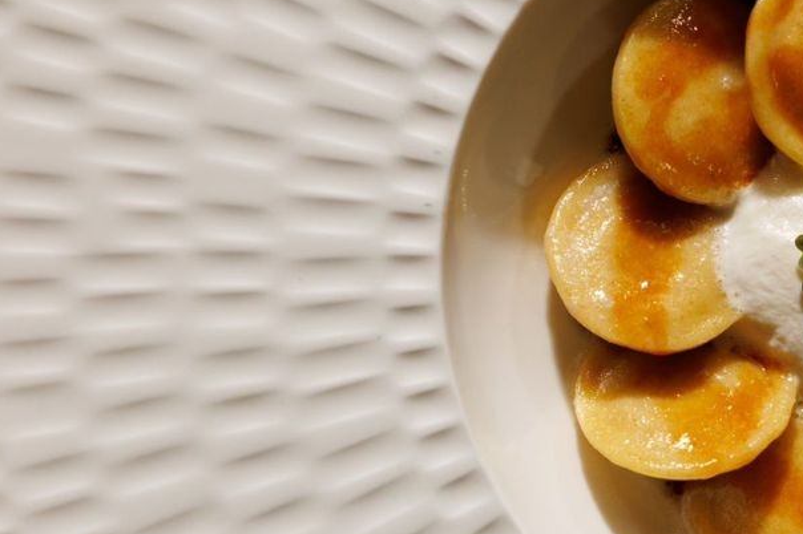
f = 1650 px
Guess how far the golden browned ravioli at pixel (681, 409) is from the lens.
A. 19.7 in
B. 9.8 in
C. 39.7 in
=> B.
